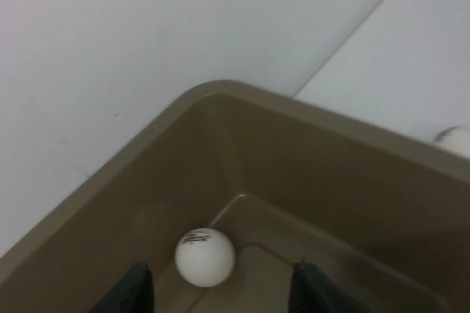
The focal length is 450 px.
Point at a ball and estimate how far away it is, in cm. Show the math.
Pixel: (205, 254)
Edge pixels: (175, 257), (235, 257)
Apparent span = 235 - 175 = 60 px
Physical span ≈ 4.1 cm
Distance = focal length · physical span / apparent span = 450 · 4.1 / 60 = 30.7 cm
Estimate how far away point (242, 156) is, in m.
0.322
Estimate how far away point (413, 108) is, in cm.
37.9
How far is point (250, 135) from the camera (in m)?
0.302
